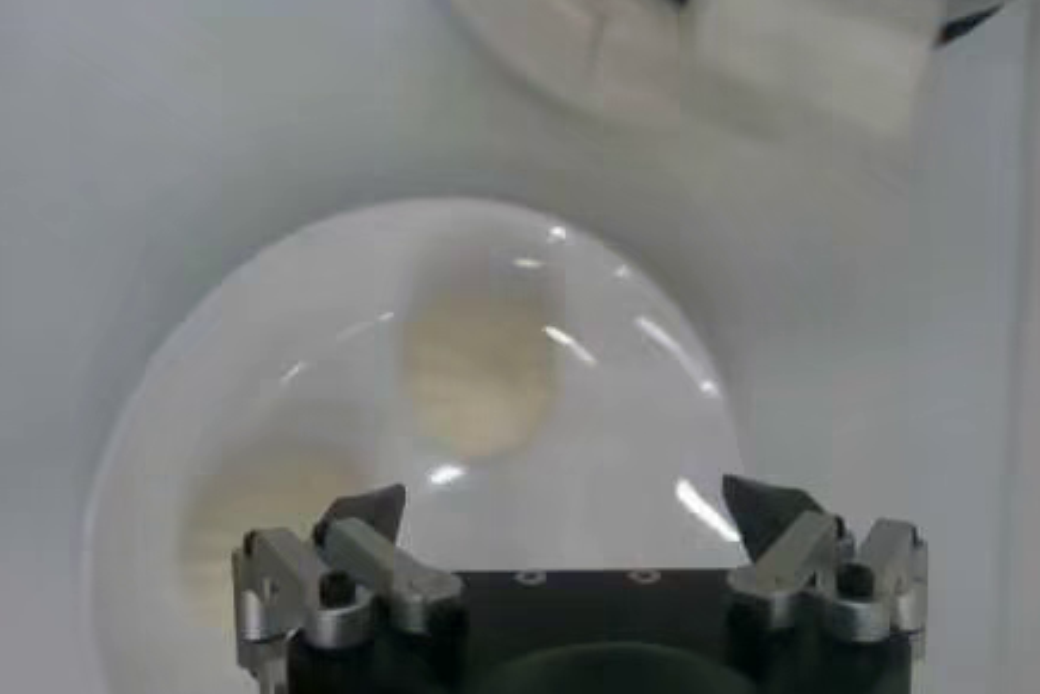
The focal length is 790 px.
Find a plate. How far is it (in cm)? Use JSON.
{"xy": [120, 485], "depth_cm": 32.4}
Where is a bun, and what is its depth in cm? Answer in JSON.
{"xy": [480, 370], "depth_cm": 39.0}
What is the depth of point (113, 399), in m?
0.343
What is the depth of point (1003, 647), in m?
0.504
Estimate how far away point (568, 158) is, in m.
0.411
